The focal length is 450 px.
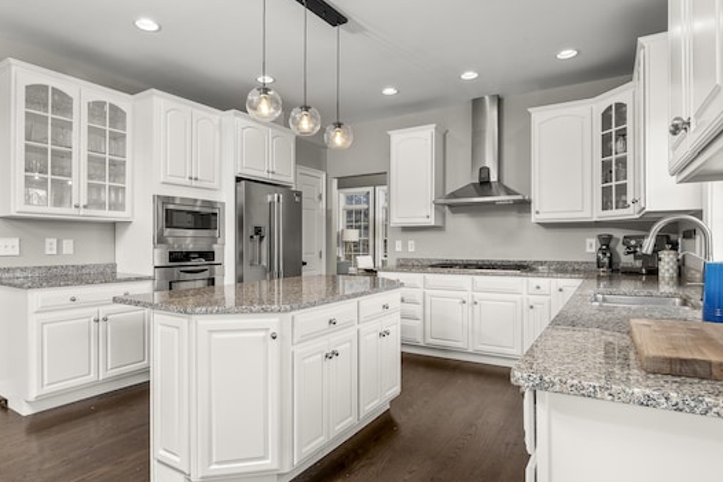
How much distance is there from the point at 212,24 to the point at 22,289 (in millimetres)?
2085

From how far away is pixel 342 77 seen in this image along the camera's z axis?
396cm

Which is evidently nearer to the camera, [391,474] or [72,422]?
[391,474]

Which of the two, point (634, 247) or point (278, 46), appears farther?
point (634, 247)

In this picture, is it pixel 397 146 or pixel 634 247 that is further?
pixel 397 146

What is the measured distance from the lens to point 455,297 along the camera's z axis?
410 cm

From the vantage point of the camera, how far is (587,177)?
12.5 ft

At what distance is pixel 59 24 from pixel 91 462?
8.83 ft

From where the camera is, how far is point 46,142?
3038 millimetres

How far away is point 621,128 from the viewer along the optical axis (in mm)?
3499

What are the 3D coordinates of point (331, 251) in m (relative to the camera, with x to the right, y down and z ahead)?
(-0.39, 0.14, 5.77)

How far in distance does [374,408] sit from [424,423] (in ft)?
1.09

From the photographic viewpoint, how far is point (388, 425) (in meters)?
2.68

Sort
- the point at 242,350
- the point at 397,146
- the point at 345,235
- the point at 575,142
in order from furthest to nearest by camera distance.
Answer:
the point at 345,235 → the point at 397,146 → the point at 575,142 → the point at 242,350

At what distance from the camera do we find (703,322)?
1352 millimetres

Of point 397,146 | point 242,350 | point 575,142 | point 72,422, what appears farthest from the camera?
point 397,146

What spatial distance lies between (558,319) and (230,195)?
124 inches

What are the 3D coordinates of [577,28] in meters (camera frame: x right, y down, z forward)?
(1.46, -1.44, 3.15)

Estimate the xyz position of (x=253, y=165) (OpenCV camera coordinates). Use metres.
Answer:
(-1.02, -0.71, 4.17)

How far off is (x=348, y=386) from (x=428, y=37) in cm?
245

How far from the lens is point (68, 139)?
3167 mm

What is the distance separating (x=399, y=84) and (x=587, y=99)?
1.60m

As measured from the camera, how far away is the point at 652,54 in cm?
272
